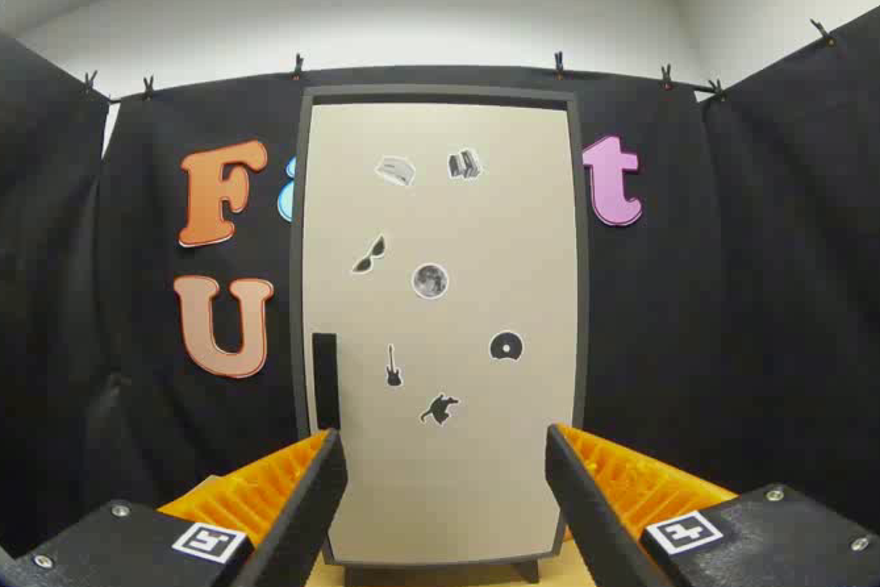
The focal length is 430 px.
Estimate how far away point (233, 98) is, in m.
1.06
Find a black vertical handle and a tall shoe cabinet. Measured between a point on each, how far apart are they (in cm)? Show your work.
Black vertical handle: at (325, 379), depth ~ 47.3 cm
Tall shoe cabinet: at (438, 329), depth ~ 50.8 cm
Gap in the image plane ~ 14.7 cm
Depth gap = 50.8 - 47.3 = 3.5 cm
Straight-line distance = sqrt(gap in the image plane**2 + depth gap**2) = sqrt(14.7**2 + 3.5**2) = 15.1 cm
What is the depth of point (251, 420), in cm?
94.5
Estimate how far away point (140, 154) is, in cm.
101.2
